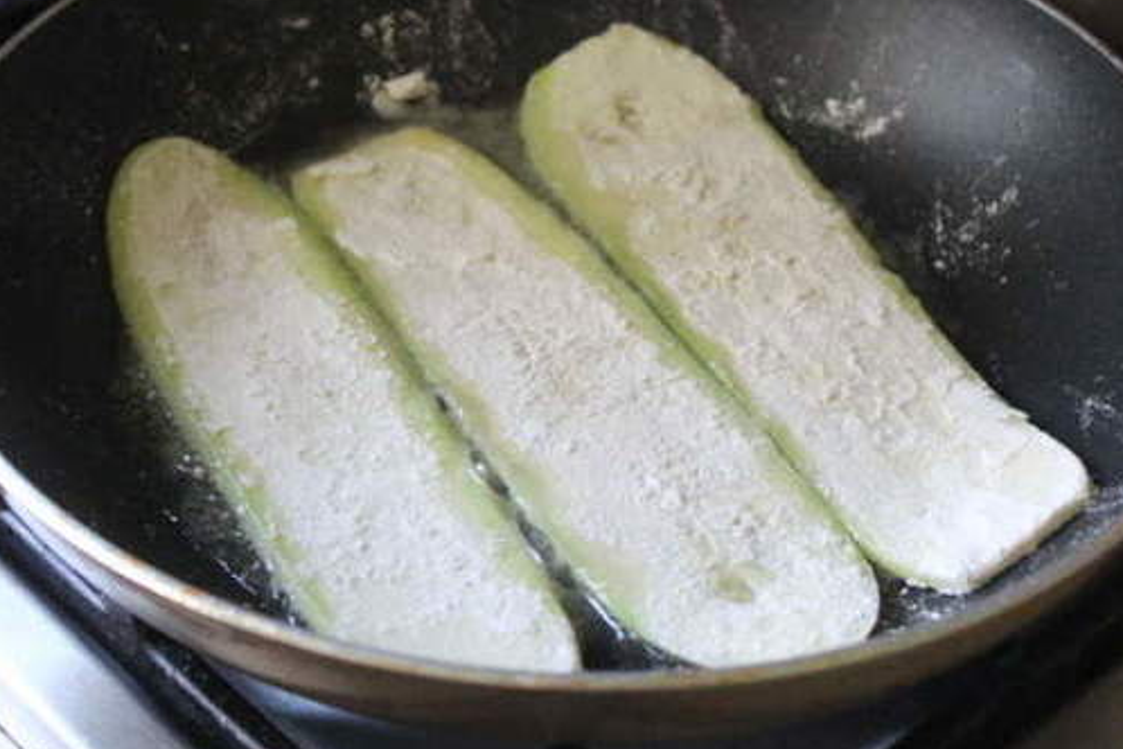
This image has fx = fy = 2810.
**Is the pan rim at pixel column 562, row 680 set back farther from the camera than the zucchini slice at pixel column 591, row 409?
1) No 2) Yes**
1) No

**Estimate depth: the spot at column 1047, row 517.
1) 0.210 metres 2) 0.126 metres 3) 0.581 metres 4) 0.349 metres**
3) 0.581 metres

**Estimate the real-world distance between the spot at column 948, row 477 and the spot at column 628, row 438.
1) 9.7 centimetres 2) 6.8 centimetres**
2) 6.8 centimetres

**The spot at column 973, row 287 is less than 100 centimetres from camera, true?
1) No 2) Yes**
2) Yes

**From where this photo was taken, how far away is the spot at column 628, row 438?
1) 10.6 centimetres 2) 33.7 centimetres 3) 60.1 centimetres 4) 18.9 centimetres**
3) 60.1 centimetres

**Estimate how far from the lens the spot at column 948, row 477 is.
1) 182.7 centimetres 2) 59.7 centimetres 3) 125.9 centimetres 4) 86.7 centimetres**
2) 59.7 centimetres

